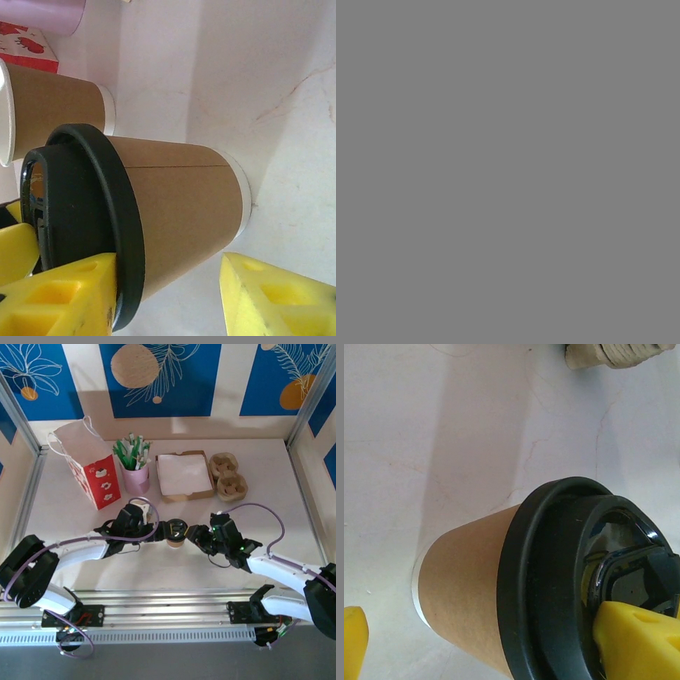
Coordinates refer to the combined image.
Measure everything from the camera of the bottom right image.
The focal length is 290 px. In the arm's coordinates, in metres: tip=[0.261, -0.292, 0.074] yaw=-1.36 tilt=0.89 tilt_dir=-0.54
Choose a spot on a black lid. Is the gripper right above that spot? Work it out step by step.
Black lid: at (548, 588)
Spot straight below the gripper: (479, 620)
Offset right in the picture ≈ 0.009 m
Offset up in the picture ≈ 0.011 m
Picture right, in the arm's axes = (cos(yaw), sin(yaw)) = (cos(-1.36), sin(-1.36)) = (0.209, -0.978)
Picture up, in the arm's axes = (-sin(yaw), cos(yaw)) = (0.978, 0.209)
Move = offset right × picture right + offset up × picture up = 0.009 × (0.209, -0.978) + 0.011 × (0.978, 0.209) = (0.013, -0.007) m
New position = tip + move = (0.261, -0.292) + (0.013, -0.007) = (0.274, -0.299) m
Distance to move = √(0.013² + (-0.007)²) = 0.015 m
Lined up (within 0.02 m)? 0.015 < 0.02, so yes
